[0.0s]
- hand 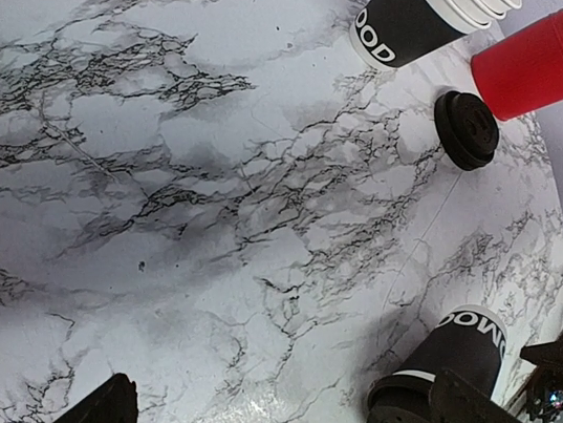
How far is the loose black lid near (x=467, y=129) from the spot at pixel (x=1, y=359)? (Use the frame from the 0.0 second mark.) 41.5 cm.
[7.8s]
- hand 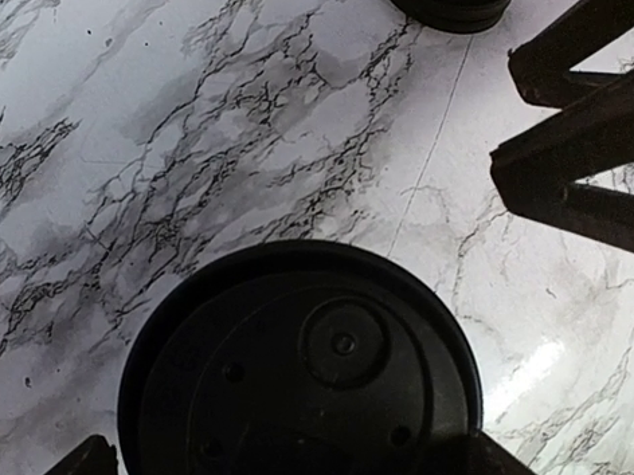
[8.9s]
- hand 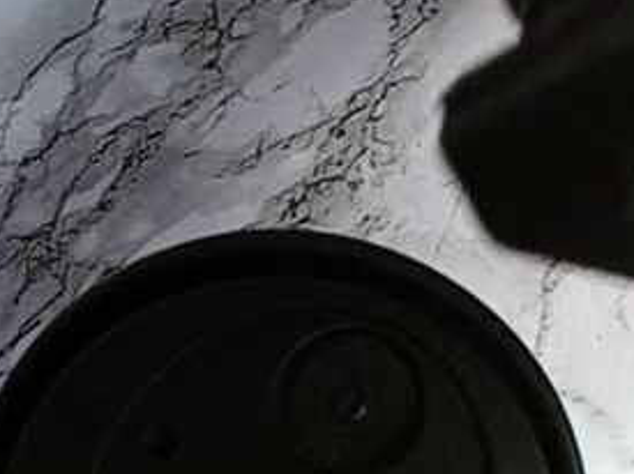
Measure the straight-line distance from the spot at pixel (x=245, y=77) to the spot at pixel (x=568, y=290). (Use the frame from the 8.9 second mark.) 11.8 cm.
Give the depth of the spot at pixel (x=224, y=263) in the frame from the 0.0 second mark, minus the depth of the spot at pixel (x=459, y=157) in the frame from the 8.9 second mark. 14.8 cm.
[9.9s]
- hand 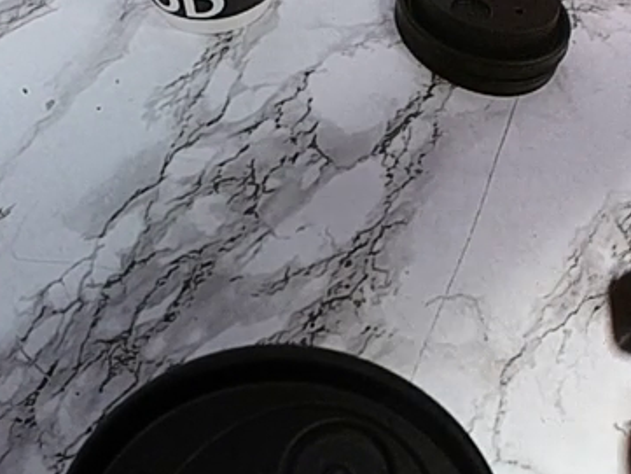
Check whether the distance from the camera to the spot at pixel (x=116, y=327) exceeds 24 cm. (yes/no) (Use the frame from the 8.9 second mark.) No.
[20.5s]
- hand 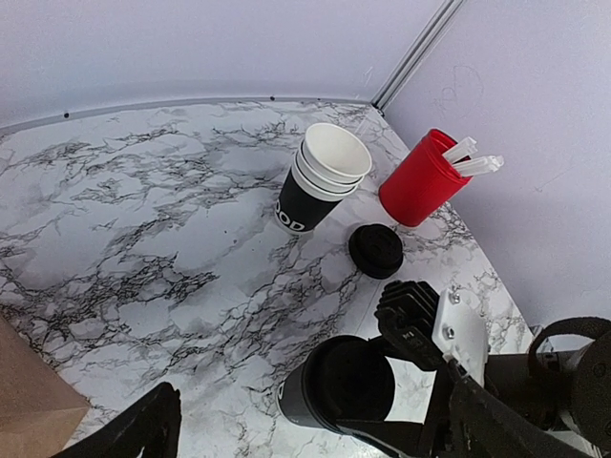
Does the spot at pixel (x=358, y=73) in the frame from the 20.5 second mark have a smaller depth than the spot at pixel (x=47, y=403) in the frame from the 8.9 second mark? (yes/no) No.
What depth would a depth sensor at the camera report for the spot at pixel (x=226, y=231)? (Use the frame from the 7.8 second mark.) 21.8 cm.
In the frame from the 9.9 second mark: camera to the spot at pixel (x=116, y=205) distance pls 23.7 cm.
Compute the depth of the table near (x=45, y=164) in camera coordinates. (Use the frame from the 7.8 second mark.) 21.7 cm.
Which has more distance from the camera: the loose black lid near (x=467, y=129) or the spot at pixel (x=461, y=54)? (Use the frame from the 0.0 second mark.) The spot at pixel (x=461, y=54).
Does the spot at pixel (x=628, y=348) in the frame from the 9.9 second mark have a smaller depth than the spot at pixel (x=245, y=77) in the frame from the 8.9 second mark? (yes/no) Yes.
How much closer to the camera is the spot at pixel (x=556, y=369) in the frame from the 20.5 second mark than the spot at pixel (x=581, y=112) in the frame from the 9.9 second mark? 12.9 cm.
